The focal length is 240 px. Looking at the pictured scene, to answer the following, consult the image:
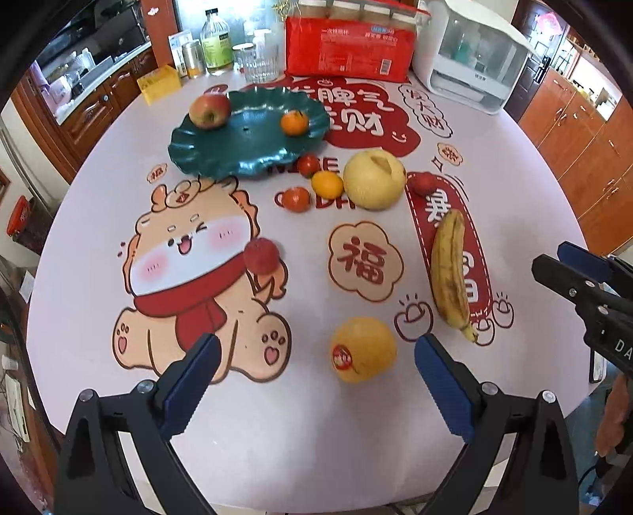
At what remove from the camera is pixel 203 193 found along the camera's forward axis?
0.273 meters

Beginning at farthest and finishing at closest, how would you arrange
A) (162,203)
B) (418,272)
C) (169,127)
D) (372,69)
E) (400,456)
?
(372,69) → (169,127) → (162,203) → (418,272) → (400,456)

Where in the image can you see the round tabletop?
(91, 166)

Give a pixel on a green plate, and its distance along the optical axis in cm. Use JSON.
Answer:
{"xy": [237, 149], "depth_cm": 29.6}

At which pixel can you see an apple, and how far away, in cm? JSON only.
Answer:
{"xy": [210, 111], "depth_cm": 27.9}

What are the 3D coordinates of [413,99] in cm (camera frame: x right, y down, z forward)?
(21.4, -36.8, 40.3)

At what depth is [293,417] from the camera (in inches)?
7.30

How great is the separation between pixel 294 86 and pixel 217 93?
0.186 meters

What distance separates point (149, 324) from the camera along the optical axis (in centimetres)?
20.8

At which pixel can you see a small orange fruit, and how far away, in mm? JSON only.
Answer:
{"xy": [327, 185], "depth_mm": 253}

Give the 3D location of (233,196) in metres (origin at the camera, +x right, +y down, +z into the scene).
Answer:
(-0.098, -0.086, 0.272)

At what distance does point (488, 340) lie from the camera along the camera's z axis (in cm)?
21.6

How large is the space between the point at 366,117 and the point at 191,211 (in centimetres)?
31.8

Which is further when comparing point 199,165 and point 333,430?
point 199,165

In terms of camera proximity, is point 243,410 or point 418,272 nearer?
point 243,410

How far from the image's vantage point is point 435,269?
22.3 cm

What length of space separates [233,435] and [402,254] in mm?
250

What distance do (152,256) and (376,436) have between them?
0.993 feet

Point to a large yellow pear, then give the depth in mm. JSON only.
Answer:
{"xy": [374, 178], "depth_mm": 221}

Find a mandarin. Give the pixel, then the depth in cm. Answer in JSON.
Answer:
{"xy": [294, 122], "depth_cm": 28.8}

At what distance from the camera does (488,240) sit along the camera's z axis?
0.268 m

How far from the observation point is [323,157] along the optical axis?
30.3 cm

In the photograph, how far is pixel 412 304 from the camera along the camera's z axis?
23.0 cm
